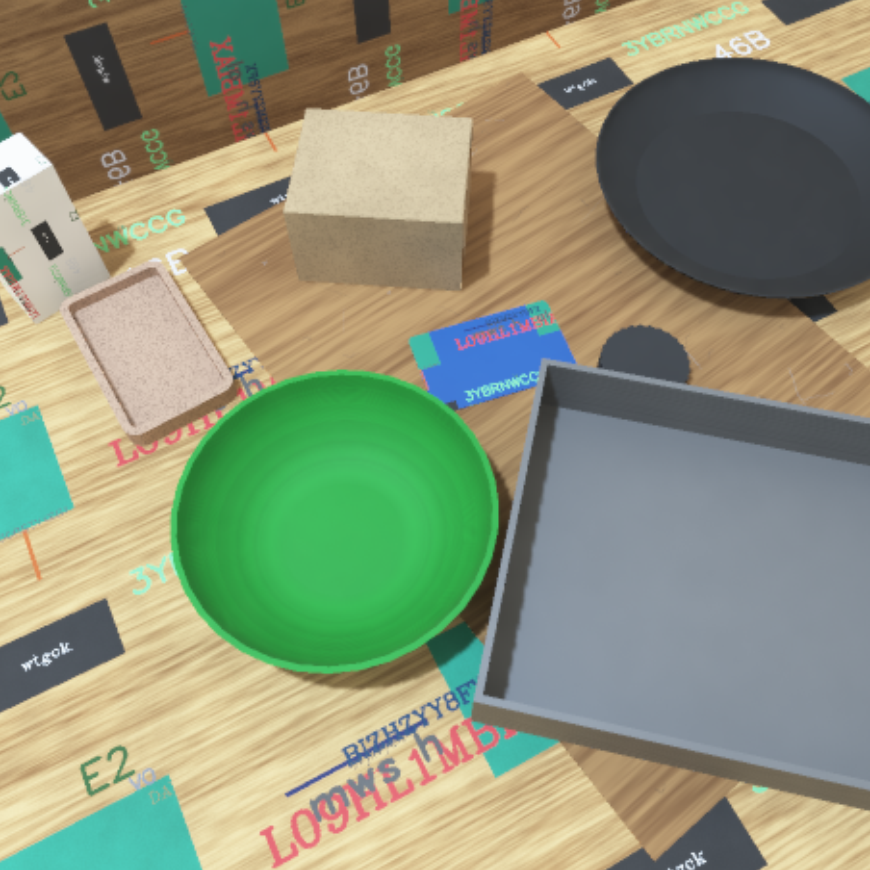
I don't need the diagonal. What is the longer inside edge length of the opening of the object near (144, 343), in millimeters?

Roughly 96 mm.

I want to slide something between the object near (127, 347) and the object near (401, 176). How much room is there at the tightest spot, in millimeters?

Roughly 64 mm.

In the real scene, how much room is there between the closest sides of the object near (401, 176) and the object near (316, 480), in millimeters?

Roughly 86 mm.

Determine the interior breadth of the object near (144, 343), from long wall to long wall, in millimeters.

Roughly 54 mm.

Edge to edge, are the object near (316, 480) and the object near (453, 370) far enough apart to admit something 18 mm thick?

Yes.

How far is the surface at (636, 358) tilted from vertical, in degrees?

Roughly 90 degrees.

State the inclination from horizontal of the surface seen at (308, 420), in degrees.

Roughly 48 degrees.

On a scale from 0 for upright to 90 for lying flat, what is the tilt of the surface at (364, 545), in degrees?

Roughly 90 degrees.

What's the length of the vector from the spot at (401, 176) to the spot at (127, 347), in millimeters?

Roughly 183 mm.

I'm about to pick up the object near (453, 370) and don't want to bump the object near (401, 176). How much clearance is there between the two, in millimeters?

Roughly 22 mm.

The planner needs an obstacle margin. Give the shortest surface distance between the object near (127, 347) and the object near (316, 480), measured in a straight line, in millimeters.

Roughly 38 mm.

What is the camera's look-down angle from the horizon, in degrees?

Roughly 62 degrees.

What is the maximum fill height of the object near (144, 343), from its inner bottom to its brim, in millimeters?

Roughly 8 mm.

